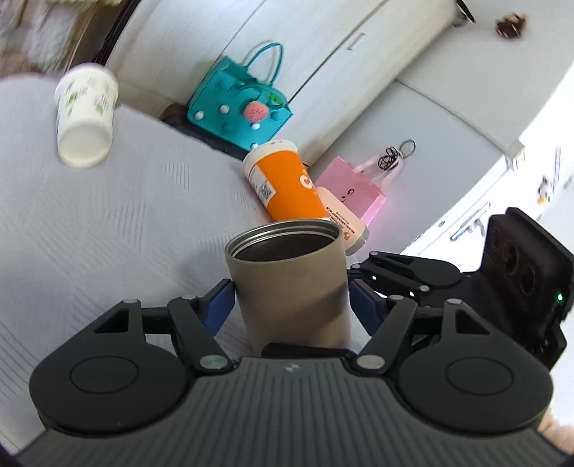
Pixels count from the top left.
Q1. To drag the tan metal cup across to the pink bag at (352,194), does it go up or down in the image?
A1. Up.

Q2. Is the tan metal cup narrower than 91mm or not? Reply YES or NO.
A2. YES.

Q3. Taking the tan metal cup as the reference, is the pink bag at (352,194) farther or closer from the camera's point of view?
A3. Farther.

